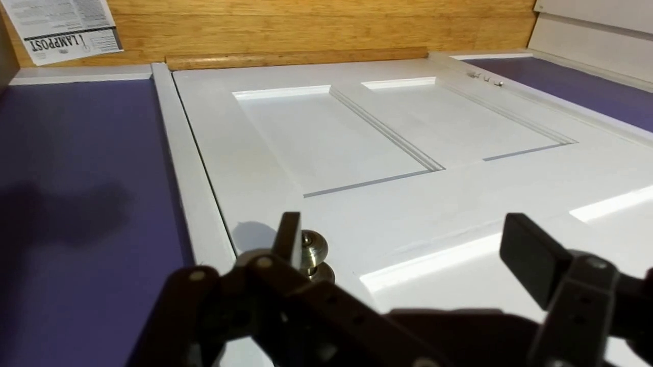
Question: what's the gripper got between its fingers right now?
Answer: nothing, the fingers are open

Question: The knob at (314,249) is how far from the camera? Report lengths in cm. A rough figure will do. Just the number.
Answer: 40

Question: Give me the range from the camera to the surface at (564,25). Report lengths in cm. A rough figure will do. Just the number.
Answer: 147

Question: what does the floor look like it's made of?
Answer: wood

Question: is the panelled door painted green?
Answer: no, it's white

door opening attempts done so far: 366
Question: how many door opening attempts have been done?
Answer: 366 door opening attempts have been done so far.

